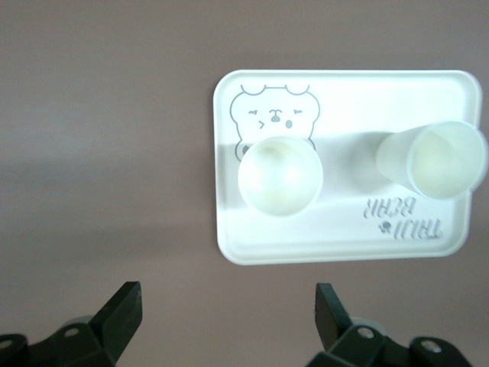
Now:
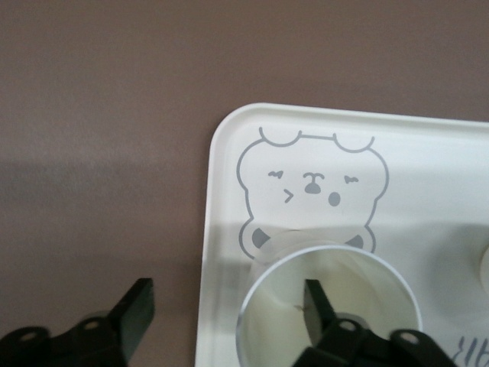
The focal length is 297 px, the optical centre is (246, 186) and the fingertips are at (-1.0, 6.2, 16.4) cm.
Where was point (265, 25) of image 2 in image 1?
[238, 19]
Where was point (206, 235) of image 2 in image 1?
[216, 152]
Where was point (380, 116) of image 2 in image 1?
[311, 71]
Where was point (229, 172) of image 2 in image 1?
[225, 113]
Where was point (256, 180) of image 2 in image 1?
[241, 116]
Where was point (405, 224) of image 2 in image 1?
[332, 135]
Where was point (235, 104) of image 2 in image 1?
[225, 71]
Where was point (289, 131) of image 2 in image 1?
[259, 85]
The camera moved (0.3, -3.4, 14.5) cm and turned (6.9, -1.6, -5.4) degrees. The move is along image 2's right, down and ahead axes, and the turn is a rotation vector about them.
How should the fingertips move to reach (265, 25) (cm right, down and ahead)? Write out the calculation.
In image 1: (238, 19)
Lens distortion: small
With the camera's turn undone = (238, 19) rotated by (-6.9, 1.6, 5.4) degrees = (260, 64)
Shift in y = 64 - 25 = 39 px
Pixels from centre = 64 - 186 = -122 px
Depth = (focal length · move down - pixels from centre · move ahead) / shift = (297 · (-3.4) - (-122) · 14.5) / 39 = (-1009.8 - (-1769)) / 39 = 759.2 / 39 = 19.5 cm
Right of the camera = (x - centre x) · depth / focal length = (265 - 246) · 19.5 / 297 = 1.2 cm
Down from the camera = (y - centre y) · depth / focal length = (25 - 186) · 19.5 / 297 = -10.6 cm
Offset = (right, down, depth) - fingertips = (1.2, -10.6, 19.5) - (-1.0, 6.2, 16.4) = (2.2, -16.8, 3.1) cm
Between the fingers? no
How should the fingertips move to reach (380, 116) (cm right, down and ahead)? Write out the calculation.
In image 1: (311, 71)
Lens distortion: small
With the camera's turn undone = (311, 71) rotated by (-6.9, 1.6, 5.4) degrees = (326, 117)
Shift in x = 326 - 380 = -54 px
Pixels from centre = 326 - 246 = 80 px
Depth = (focal length · move right - pixels from centre · move ahead) / shift = (297 · 0.3 - 80 · 14.5) / (-54) = (89.1 - 1160) / (-54) = -1070.9 / (-54) = 19.8 cm
Right of the camera = (x - centre x) · depth / focal length = (380 - 246) · 19.8 / 297 = 8.9 cm
Down from the camera = (y - centre y) · depth / focal length = (116 - 186) · 19.8 / 297 = -4.7 cm
Offset = (right, down, depth) - fingertips = (8.9, -4.7, 19.8) - (-1.0, 6.2, 16.4) = (9.9, -10.9, 3.4) cm
Between the fingers? no
